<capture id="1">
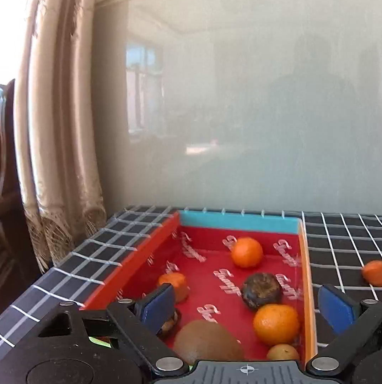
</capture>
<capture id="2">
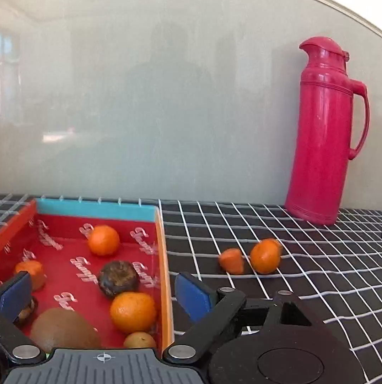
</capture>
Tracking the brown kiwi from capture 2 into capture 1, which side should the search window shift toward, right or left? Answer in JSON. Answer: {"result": "right"}
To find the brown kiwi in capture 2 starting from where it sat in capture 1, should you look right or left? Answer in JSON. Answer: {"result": "left"}
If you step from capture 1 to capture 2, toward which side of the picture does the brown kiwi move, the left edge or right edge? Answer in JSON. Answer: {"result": "left edge"}
